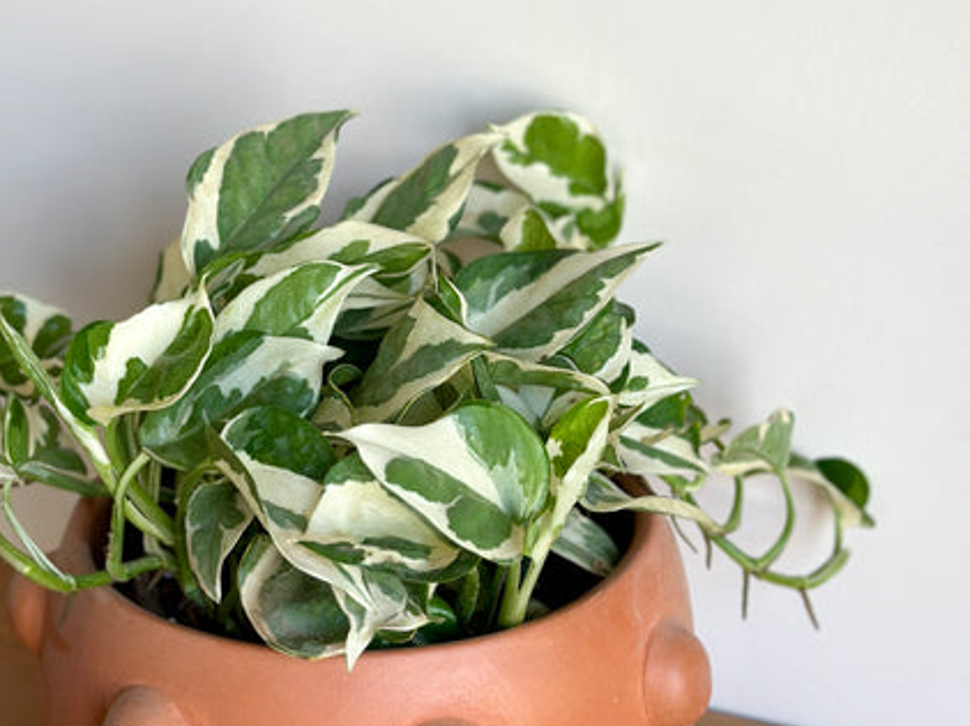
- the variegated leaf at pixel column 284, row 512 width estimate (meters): 0.037
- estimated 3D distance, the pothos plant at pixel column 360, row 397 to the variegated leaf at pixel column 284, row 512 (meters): 0.061
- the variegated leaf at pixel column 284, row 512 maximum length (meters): 0.072
